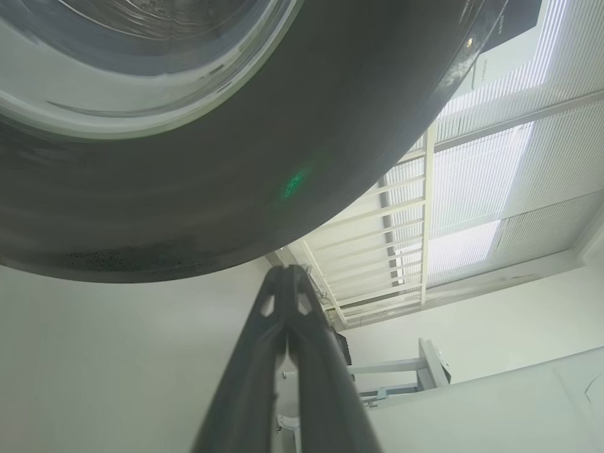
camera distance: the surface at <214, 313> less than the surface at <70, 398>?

no

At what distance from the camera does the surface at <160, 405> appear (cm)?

Roughly 66.9 cm from the viewpoint.

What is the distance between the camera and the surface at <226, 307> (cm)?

Depth: 112.2 cm.

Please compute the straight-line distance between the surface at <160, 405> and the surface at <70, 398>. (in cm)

Straight line: 22.9 cm.

